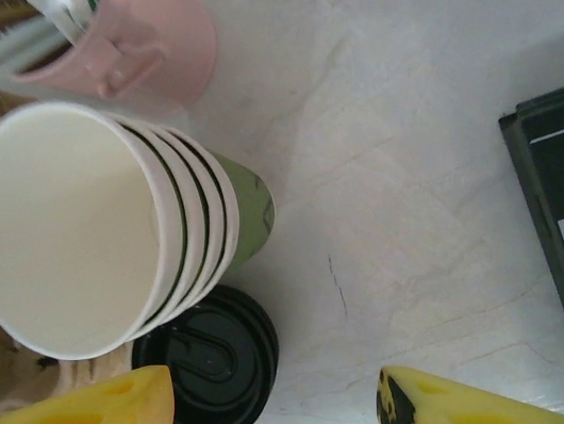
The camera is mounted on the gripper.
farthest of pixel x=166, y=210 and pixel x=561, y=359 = pixel x=561, y=359
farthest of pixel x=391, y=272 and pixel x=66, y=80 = pixel x=391, y=272
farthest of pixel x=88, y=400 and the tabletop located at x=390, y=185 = the tabletop located at x=390, y=185
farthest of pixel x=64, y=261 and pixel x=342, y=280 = pixel x=342, y=280
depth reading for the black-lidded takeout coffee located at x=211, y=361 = 265 millimetres
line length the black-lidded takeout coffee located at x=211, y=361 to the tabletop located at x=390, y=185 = 160 millimetres
